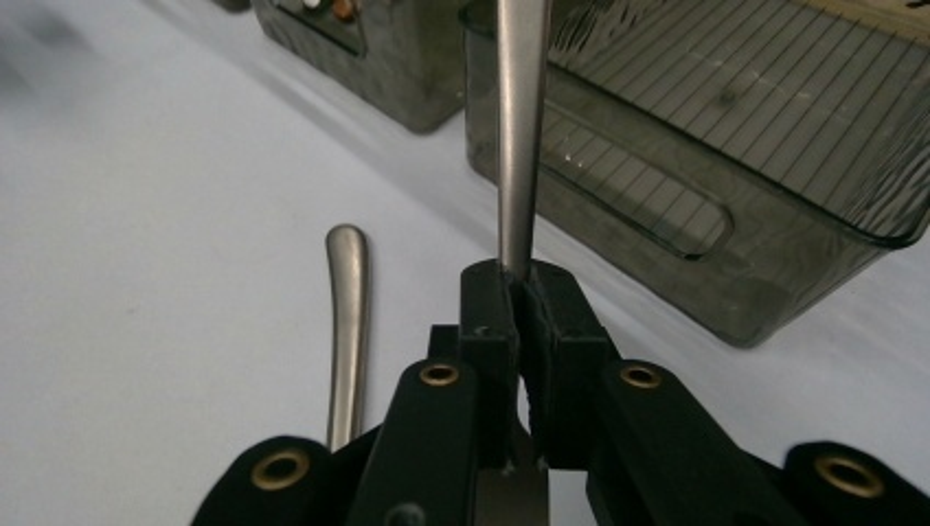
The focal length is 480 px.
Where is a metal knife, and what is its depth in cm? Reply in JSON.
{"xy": [349, 318], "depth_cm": 19.2}
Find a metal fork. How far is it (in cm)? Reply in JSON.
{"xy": [520, 112], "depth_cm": 8.4}
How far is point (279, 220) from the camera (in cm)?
22.3
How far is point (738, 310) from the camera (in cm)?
16.6
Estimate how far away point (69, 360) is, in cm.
19.0
